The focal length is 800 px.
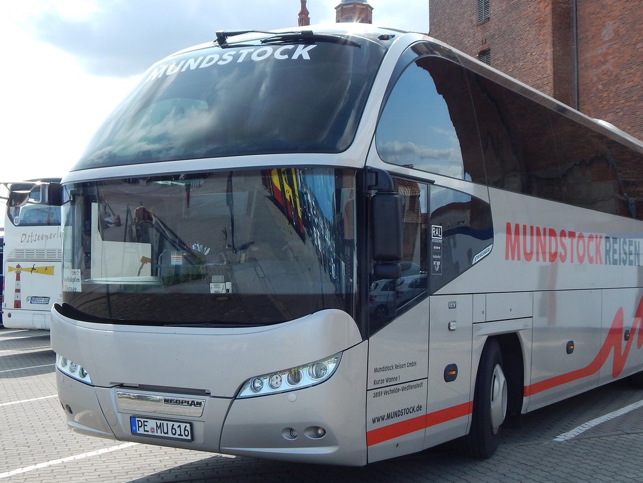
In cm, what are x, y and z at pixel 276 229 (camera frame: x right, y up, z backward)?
(-30, 8, -535)

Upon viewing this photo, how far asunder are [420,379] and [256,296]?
5.12ft

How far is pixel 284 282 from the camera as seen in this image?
527 centimetres

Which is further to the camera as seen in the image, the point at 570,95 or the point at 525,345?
the point at 570,95

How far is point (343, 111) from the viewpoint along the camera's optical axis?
5.60 metres

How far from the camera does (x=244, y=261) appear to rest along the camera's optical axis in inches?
212

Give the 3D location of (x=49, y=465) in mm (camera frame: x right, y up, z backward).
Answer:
(-2404, -1977, -7112)

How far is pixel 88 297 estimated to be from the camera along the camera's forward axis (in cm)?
598

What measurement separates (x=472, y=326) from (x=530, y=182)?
211cm

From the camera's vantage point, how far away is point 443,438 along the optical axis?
21.1 ft

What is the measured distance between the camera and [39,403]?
10708 mm

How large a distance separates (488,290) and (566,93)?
2847cm

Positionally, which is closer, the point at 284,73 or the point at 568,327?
the point at 284,73

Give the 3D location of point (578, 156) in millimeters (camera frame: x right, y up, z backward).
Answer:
(3109, 1028, -9630)

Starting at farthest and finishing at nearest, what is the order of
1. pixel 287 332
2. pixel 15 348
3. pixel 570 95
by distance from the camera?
pixel 570 95 → pixel 15 348 → pixel 287 332

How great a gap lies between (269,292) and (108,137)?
2044 mm

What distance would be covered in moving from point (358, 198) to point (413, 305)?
1.06 metres

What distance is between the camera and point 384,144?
5778 millimetres

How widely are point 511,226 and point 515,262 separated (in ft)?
1.15

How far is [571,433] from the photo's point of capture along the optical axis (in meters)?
8.53

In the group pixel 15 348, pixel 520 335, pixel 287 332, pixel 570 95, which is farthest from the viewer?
pixel 570 95

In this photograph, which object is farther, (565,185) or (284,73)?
(565,185)

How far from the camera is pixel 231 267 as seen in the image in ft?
17.7
